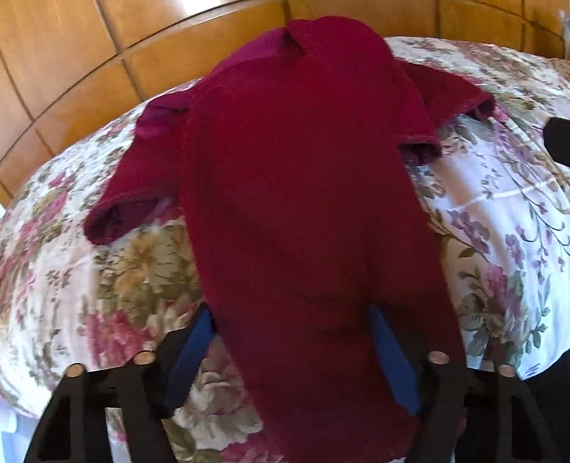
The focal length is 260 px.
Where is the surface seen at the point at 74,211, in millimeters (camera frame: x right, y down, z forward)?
(-255, -27, 240)

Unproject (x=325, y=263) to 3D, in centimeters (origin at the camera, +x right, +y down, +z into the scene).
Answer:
(1.7, 1.4, 10.9)

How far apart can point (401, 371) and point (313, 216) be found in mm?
75

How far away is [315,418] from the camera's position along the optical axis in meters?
0.085

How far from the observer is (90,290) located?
0.495 feet

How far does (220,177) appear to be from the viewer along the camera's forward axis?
5.59 inches

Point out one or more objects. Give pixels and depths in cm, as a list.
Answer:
- dark red small garment [300, 196]: 12.3 cm
- floral bedspread [80, 280]: 15.9 cm

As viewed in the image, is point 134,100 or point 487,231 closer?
point 487,231

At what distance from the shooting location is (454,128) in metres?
0.165

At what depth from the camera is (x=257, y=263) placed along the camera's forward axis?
0.116 metres

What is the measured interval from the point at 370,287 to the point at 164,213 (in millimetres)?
149

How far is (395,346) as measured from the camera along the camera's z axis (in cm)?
7.6

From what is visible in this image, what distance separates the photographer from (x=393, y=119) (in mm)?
159

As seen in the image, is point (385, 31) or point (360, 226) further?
point (385, 31)

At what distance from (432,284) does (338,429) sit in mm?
72

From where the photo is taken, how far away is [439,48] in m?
0.346

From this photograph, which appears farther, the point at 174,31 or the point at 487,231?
the point at 174,31

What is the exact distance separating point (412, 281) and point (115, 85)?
0.735 metres
